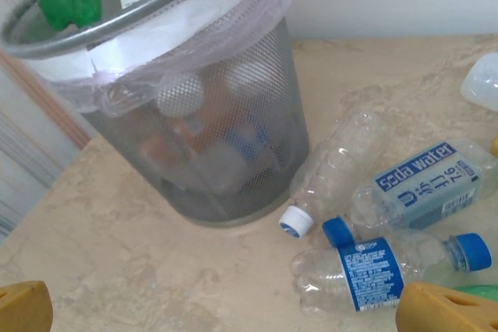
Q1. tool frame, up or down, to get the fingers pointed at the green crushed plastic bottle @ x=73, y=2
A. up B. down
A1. A

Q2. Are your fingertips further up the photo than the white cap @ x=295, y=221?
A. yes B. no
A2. B

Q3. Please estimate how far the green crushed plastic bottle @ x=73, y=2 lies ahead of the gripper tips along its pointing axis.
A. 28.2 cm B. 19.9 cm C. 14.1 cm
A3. A

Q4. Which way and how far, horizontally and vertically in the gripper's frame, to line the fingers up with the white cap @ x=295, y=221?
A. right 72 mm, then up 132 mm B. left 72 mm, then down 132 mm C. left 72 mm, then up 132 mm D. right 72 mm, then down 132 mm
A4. D

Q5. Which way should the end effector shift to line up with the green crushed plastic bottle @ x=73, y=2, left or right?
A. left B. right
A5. A

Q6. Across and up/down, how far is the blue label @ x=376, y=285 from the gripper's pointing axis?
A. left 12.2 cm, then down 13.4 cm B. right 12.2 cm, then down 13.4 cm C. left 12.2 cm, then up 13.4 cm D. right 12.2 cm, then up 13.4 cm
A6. B

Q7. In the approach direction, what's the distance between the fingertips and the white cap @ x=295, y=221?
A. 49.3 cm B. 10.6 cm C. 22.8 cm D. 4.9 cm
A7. C

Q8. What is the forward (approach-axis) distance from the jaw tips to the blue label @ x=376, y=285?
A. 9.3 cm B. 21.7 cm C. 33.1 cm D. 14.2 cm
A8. D

